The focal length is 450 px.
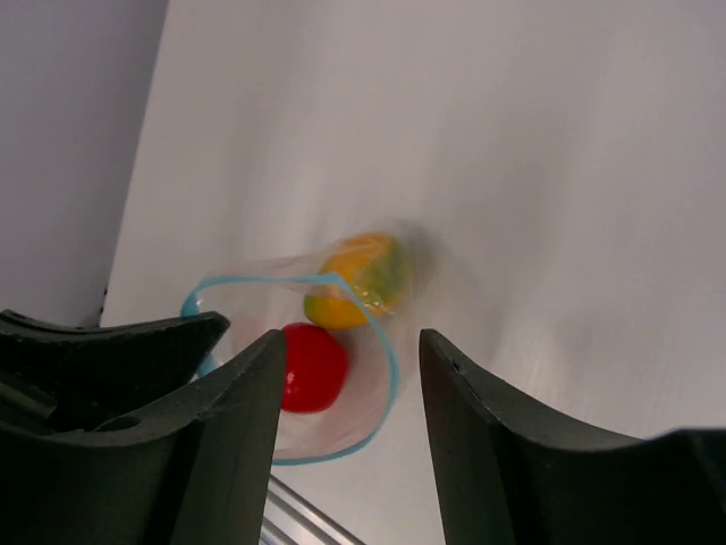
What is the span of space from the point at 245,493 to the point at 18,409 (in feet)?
0.607

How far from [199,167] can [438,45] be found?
0.330 m

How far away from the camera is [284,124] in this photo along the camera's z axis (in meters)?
0.485

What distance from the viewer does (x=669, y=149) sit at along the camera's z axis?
0.953 feet

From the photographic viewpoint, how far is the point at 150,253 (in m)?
0.610

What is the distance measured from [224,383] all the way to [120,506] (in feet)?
0.148

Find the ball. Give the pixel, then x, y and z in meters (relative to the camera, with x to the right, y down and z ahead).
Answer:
(312,366), at (-0.042, 0.075, 0.371)

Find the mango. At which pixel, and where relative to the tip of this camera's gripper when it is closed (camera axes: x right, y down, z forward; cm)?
(357,278), offset (0.0, -1.8, 18.1)

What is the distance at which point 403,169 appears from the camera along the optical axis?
1.313 ft

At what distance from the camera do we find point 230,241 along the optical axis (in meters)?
0.519

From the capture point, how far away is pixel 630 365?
11.64 inches

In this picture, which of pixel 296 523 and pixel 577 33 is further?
pixel 296 523

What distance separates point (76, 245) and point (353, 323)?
21.47 inches

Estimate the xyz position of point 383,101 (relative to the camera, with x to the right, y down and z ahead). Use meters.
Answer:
(0.020, -0.164, 0.416)

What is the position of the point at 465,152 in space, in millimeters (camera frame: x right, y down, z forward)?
(85, -103, 369)

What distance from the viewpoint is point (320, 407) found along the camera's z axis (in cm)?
38.4

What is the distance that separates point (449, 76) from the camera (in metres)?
0.381

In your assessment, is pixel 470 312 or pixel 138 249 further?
pixel 138 249

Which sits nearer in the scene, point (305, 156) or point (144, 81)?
point (305, 156)
